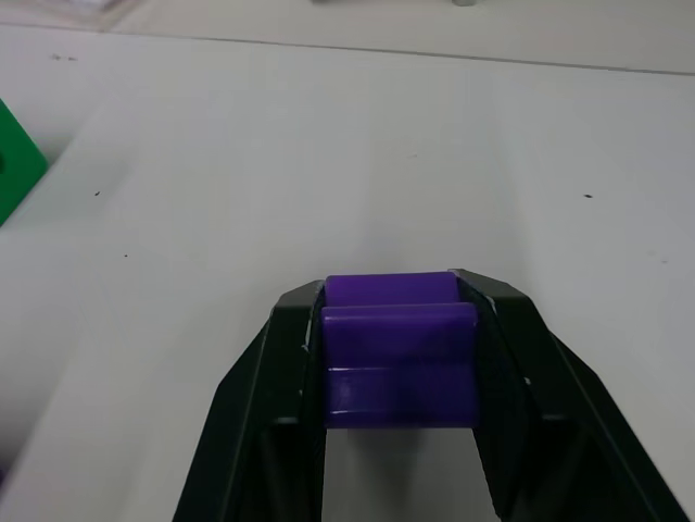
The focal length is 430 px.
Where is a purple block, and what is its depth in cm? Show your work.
Pixel: (430, 287)
Edges: (326, 291), (456, 287)
Span in pixels = sqrt((456 - 326)^2 + (291 - 287)^2) = 130 px
Actual span ≈ 2.7 cm
Depth = focal length * actual span / span in pixels = 430 * 2.7 / 130 = 8.9 cm
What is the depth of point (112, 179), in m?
0.151
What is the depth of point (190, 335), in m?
0.112
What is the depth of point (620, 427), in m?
0.059
